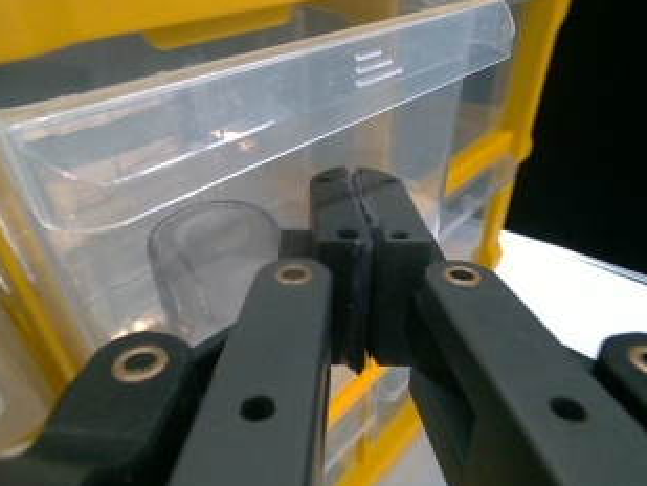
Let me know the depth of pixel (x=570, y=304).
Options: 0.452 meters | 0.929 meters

0.452 meters

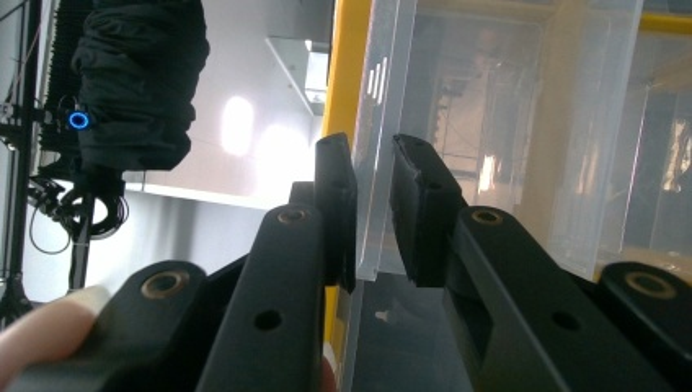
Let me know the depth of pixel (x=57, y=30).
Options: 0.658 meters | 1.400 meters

1.400 meters

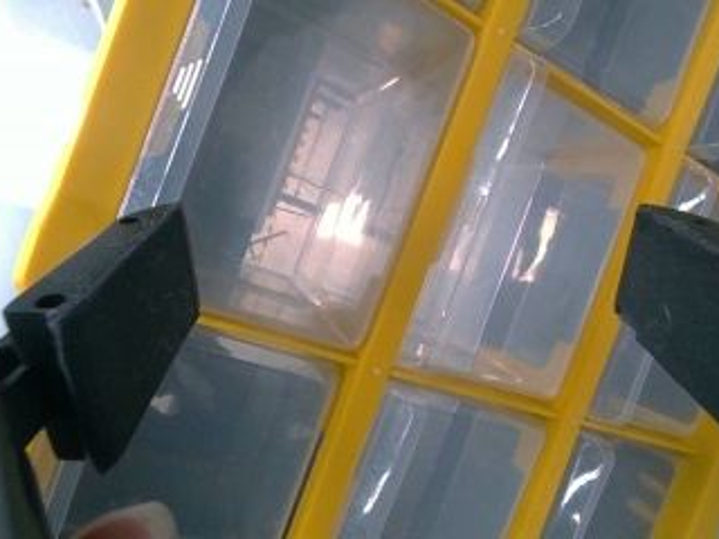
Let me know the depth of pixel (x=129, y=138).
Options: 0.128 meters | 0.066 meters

0.128 meters

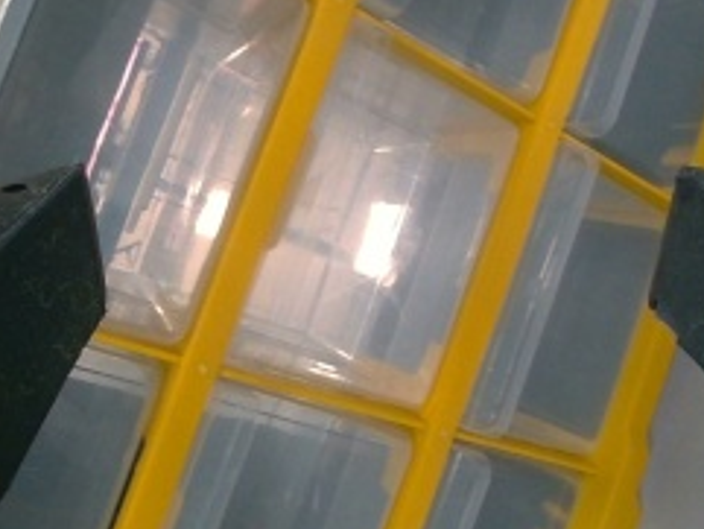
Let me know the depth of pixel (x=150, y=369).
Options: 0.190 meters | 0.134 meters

0.190 meters

